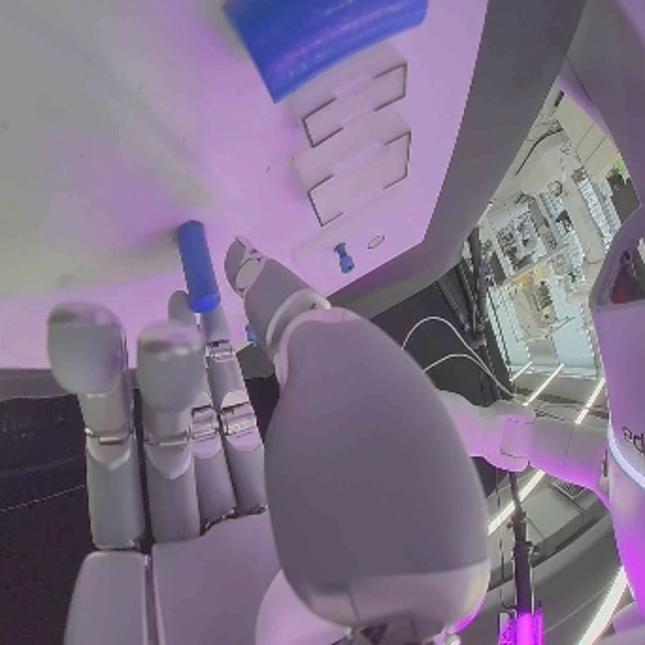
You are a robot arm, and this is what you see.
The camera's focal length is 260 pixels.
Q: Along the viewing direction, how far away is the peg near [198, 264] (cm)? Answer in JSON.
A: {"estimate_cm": 11.9}
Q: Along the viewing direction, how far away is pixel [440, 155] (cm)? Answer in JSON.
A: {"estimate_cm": 19.6}
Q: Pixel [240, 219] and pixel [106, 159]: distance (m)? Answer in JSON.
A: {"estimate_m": 0.089}
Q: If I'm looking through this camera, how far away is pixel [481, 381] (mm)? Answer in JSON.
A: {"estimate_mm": 703}
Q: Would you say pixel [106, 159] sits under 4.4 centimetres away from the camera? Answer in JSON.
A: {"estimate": false}
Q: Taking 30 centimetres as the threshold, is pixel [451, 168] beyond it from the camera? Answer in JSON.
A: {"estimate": false}
